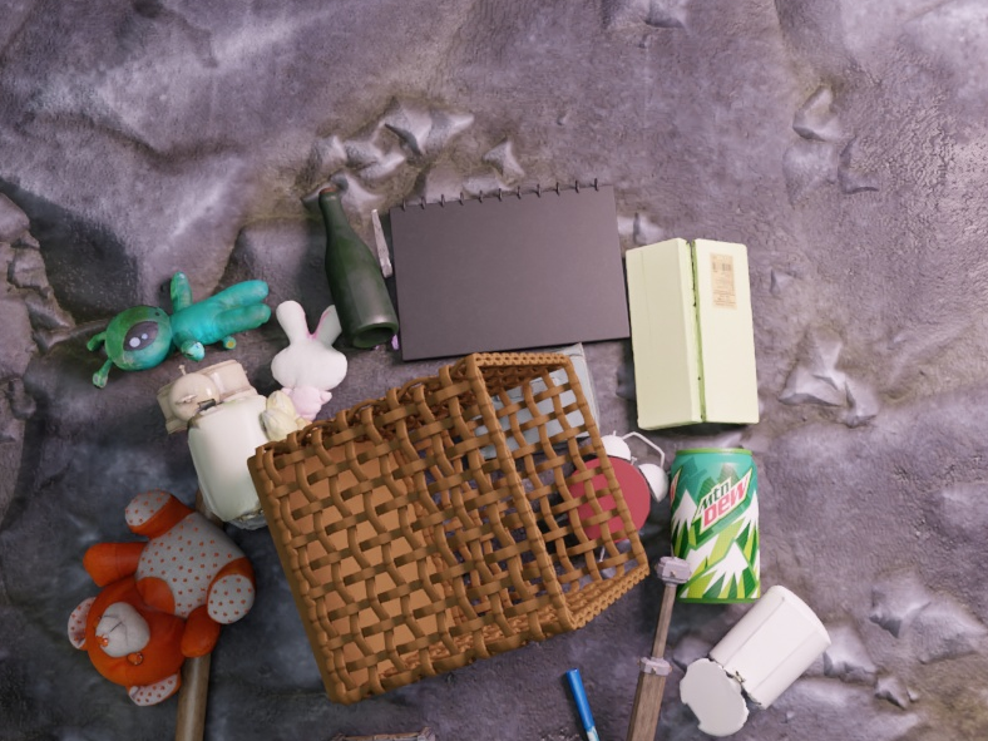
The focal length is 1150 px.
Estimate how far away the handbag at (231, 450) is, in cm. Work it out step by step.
Edge pixels: (249, 395), (249, 529)
True span ≈ 12.6 cm
Apparent span = 529 − 395 = 134 px
Distance = focal length × true span / apparent span = 1150 × 12.6 / 134 = 108.1 cm
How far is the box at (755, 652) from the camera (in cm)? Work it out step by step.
Edge pixels: (695, 717), (810, 608)
True span ≈ 14.9 cm
Apparent span = √((810 − 695)² + (717 − 608)²) = 158 px
Distance = focal length × true span / apparent span = 1150 × 14.9 / 158 = 108.4 cm
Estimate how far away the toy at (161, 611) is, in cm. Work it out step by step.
Edge pixels: (221, 529), (97, 671)
True span ≈ 17.6 cm
Apparent span = √((221 − 97)² + (671 − 529)²) = 189 px
Distance = focal length × true span / apparent span = 1150 × 17.6 / 189 = 107.1 cm
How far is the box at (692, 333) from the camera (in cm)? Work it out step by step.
Edge pixels: (683, 239), (698, 425)
True span ≈ 18.6 cm
Apparent span = √((698 − 683)² + (425 − 239)²) = 187 px
Distance = focal length × true span / apparent span = 1150 × 18.6 / 187 = 114.4 cm
